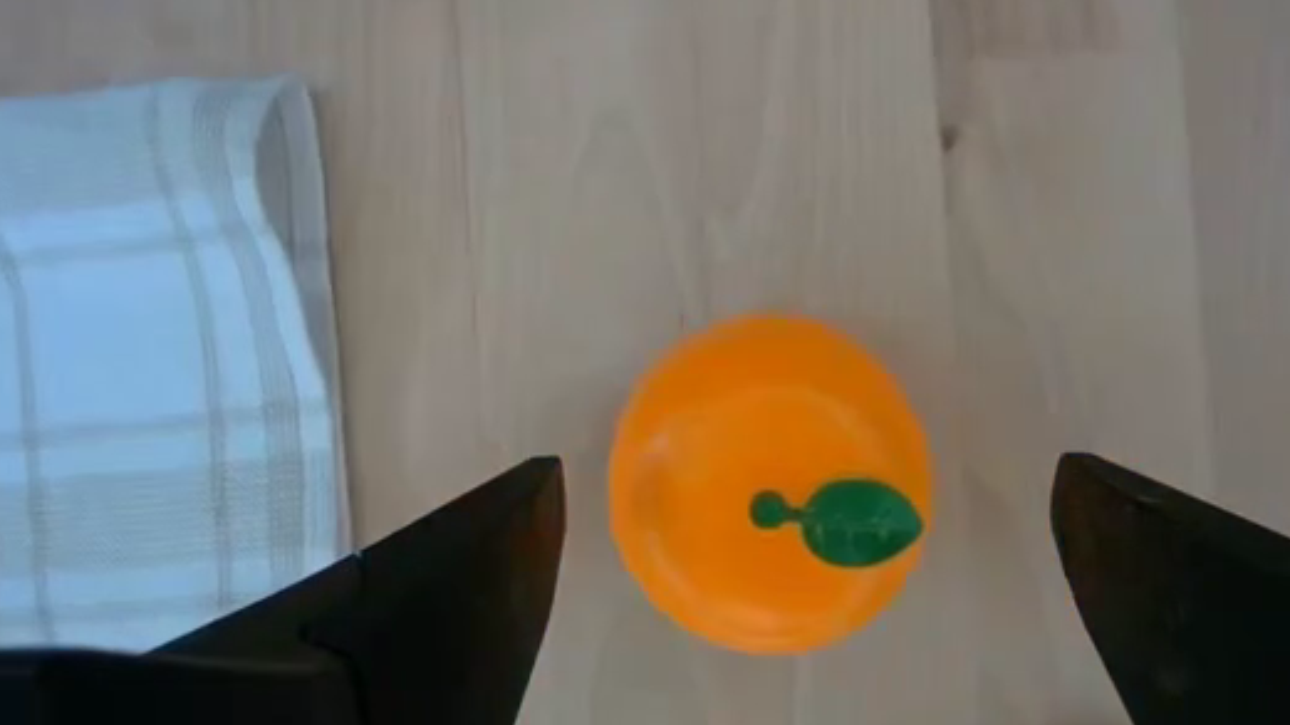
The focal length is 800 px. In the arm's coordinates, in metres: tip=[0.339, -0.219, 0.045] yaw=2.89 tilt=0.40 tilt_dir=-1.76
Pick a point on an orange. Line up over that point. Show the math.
Orange: at (768, 481)
Going straight down, the gripper lands at: (789, 491)
Gap right in the picture ≈ -0.002 m
Gap up in the picture ≈ 0.001 m
Picture right, in the arm's axes = (cos(yaw), sin(yaw)) = (cos(2.89), sin(2.89)) = (-0.969, 0.249)
Picture up, in the arm's axes = (-sin(yaw), cos(yaw)) = (-0.249, -0.969)
Move = gap right × picture right + gap up × picture up = -0.002 × (-0.969, 0.249) + 0.001 × (-0.249, -0.969) = (0.002, -0.001) m
Goal = tip + move = (0.339, -0.219) + (0.002, -0.001) = (0.341, -0.220) m
Length of the move = √(0.002² + (-0.001)²) = 0.002 m
Lined up already (within 0.02 m)? 0.002 < 0.02, so yes
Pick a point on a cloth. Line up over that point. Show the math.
Cloth: at (117, 357)
Going straight down, the gripper lands at: (789, 491)
Gap right in the picture ≈ -0.126 m
Gap up in the picture ≈ 0.021 m
Picture right, in the arm's axes = (cos(yaw), sin(yaw)) = (cos(2.89), sin(2.89)) = (-0.969, 0.249)
Picture up, in the arm's axes = (-sin(yaw), cos(yaw)) = (-0.249, -0.969)
Move = gap right × picture right + gap up × picture up = -0.126 × (-0.969, 0.249) + 0.021 × (-0.249, -0.969) = (0.117, -0.052) m
Goal = tip + move = (0.339, -0.219) + (0.117, -0.052) = (0.456, -0.271) m
Length of the move = √(0.117² + (-0.052)²) = 0.128 m
Lined up already (within 0.02 m)? 0.128 ≥ 0.02, so no
